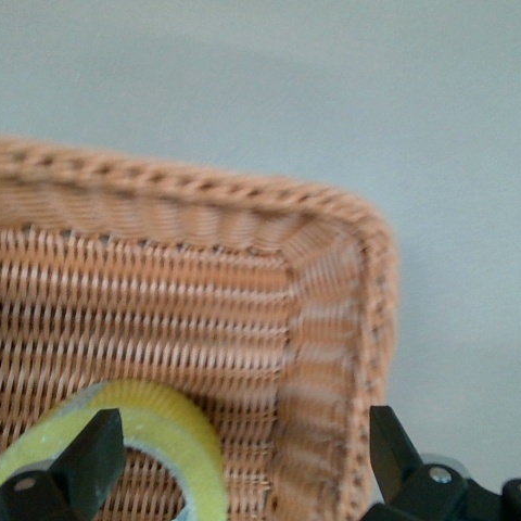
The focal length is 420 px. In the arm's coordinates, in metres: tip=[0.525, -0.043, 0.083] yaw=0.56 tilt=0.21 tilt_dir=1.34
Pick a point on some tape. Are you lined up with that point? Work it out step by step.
Tape: at (157, 429)
Going straight down, the gripper lands at: (233, 370)
Gap right in the picture ≈ -0.038 m
Gap up in the picture ≈ -0.017 m
Picture right, in the arm's axes = (cos(yaw), sin(yaw)) = (cos(0.56), sin(0.56)) = (0.847, 0.531)
Picture up, in the arm's axes = (-sin(yaw), cos(yaw)) = (-0.531, 0.847)
Move = gap right * picture right + gap up * picture up = -0.038 * (0.847, 0.531) + (-0.017) * (-0.531, 0.847) = (-0.023, -0.035) m
Goal = tip + move = (0.525, -0.043) + (-0.023, -0.035) = (0.502, -0.078) m
Length of the move = sqrt((-0.023)^2 + (-0.035)^2) = 0.042 m
Lined up (within 0.02 m)? 0.042 >= 0.02, so no
